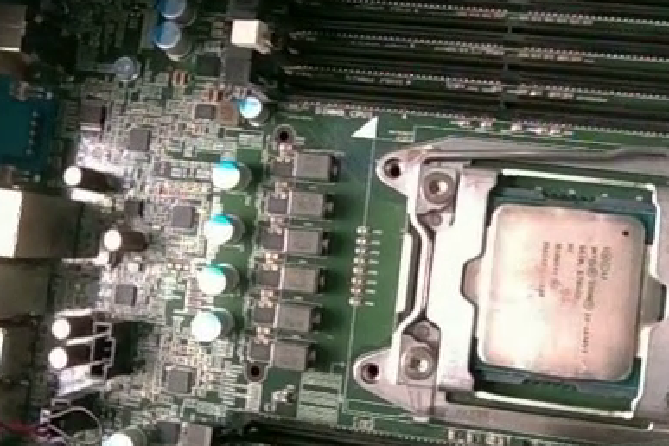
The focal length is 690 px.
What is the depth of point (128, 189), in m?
0.197
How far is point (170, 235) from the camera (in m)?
0.194
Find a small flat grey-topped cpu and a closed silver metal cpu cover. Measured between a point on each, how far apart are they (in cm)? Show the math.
Small flat grey-topped cpu: pixel (564, 289), depth: about 17.2 cm
Closed silver metal cpu cover: pixel (422, 279), depth: about 17.9 cm
Offset across the image: about 3.5 cm
Depth offset = 17.9 - 17.2 = 0.7 cm
Straight-line distance = sqrt(offset across the image^2 + depth offset^2) = sqrt(3.5^2 + 0.7^2) = 3.6 cm
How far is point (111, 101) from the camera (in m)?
0.200
